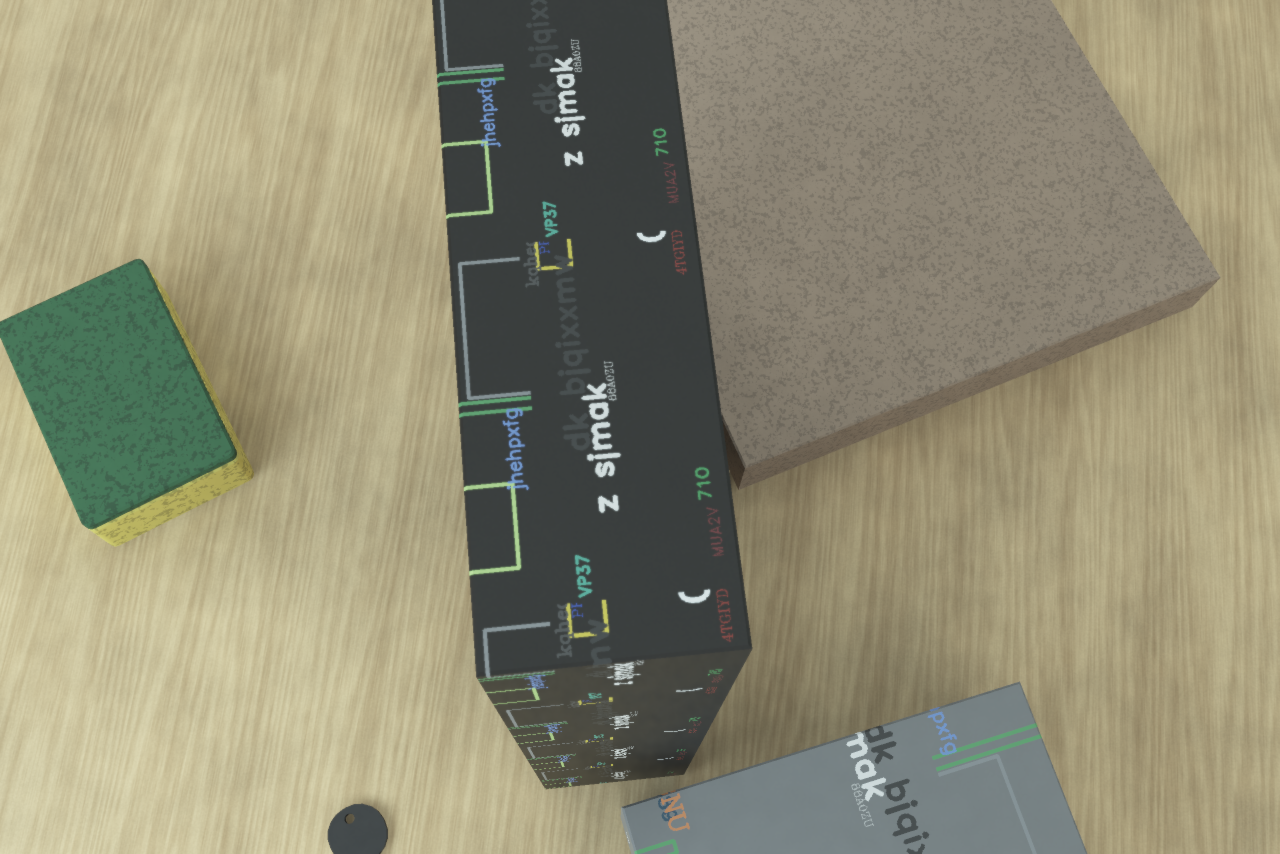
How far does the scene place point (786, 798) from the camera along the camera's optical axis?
1.611ft

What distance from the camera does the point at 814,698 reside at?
566 mm

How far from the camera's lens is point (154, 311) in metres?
0.58

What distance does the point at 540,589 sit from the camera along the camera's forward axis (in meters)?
0.28

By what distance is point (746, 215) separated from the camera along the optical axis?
0.60 meters

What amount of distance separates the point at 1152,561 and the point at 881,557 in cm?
11.7

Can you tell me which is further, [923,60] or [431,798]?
[923,60]

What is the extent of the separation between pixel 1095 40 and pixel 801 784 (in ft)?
1.32

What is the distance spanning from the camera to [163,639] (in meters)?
0.57

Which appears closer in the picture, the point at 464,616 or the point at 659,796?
the point at 659,796

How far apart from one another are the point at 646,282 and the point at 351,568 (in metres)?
0.32

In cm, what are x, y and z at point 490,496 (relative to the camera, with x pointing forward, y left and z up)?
(28.7, 3.1, -1.5)

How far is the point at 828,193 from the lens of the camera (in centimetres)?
60.6

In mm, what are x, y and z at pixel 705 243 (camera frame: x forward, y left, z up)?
(597, -29, 80)

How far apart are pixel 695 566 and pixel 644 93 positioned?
114mm

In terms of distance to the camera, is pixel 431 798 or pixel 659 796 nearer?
pixel 659 796

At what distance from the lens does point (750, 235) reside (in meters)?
0.60
